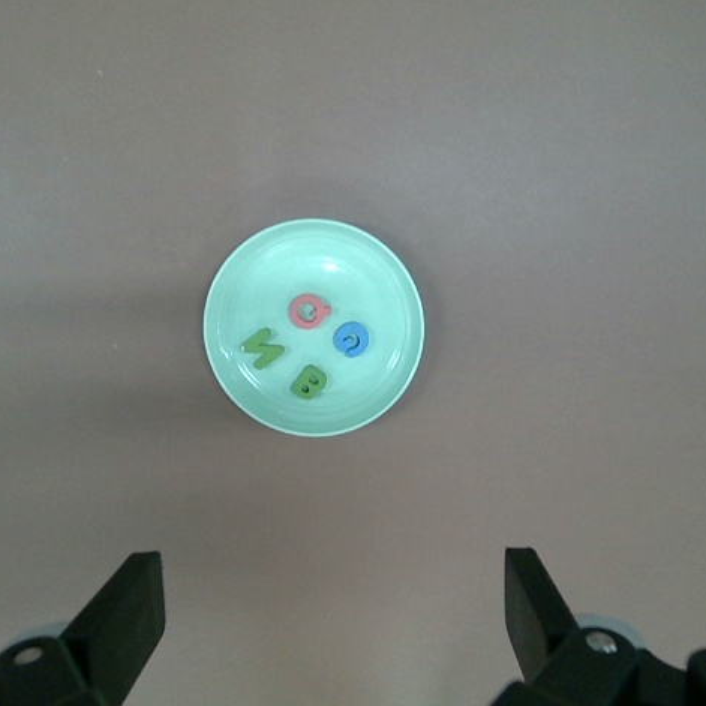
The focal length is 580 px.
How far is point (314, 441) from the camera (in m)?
0.569
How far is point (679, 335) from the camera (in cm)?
55.3
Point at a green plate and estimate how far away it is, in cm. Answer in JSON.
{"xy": [314, 324], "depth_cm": 54.1}
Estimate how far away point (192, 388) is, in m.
0.556
